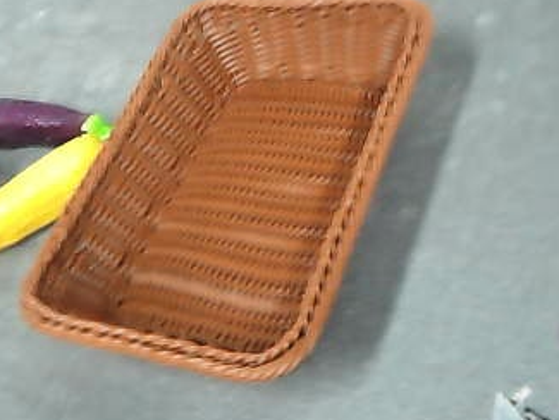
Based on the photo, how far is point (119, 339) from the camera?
16.92 inches

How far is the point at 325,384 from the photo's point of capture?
44.0 centimetres

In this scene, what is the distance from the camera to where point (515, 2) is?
0.586 meters

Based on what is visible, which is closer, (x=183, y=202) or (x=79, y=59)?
(x=183, y=202)

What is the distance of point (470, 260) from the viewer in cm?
46.5

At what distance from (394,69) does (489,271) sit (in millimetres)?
138

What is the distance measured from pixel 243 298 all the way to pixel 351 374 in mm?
84

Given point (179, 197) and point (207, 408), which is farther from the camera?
point (179, 197)

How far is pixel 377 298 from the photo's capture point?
18.31 inches

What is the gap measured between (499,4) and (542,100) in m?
0.104

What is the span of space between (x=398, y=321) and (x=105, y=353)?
0.187 m

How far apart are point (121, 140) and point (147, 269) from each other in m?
0.089

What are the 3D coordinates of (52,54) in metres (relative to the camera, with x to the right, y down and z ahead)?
(-0.204, -0.140, 0.702)

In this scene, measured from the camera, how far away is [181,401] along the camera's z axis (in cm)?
45.6

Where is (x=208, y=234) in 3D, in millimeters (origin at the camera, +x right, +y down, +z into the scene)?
(-47, 17, 517)

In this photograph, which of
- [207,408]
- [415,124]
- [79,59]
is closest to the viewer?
[207,408]

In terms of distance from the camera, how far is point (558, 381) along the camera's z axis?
1.340ft

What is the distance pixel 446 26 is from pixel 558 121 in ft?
0.412

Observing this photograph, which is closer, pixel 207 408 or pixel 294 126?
pixel 207 408

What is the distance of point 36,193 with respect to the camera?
553 millimetres

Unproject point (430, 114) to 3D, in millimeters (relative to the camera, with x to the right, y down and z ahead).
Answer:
(103, -65, 542)

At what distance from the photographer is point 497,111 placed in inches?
20.81

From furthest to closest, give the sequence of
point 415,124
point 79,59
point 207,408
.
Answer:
point 79,59
point 415,124
point 207,408
